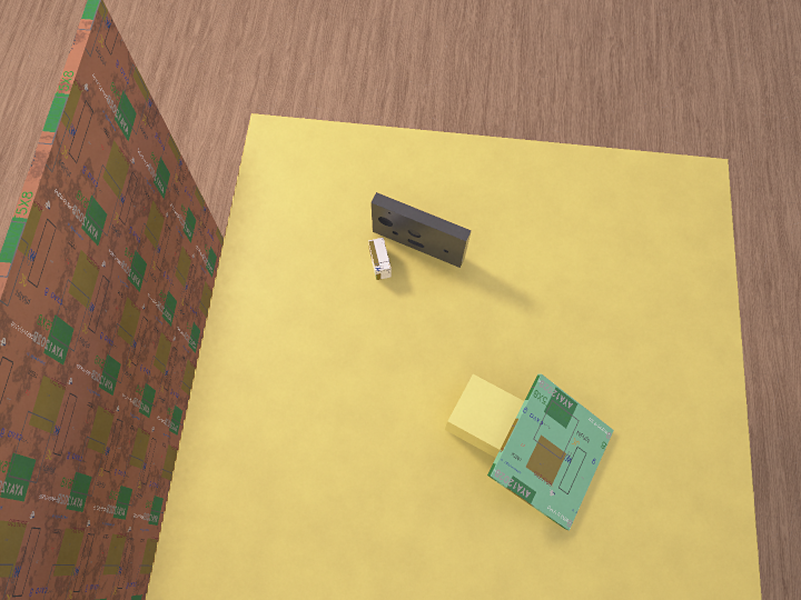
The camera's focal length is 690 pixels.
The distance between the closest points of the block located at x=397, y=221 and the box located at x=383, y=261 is 0.7 inches.
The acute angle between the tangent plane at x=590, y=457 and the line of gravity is 61°.
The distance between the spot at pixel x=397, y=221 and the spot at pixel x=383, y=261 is 2.7 inches.
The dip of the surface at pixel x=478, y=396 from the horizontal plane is 0°.
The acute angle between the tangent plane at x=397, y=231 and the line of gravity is 0°.
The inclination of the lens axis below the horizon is 69°.
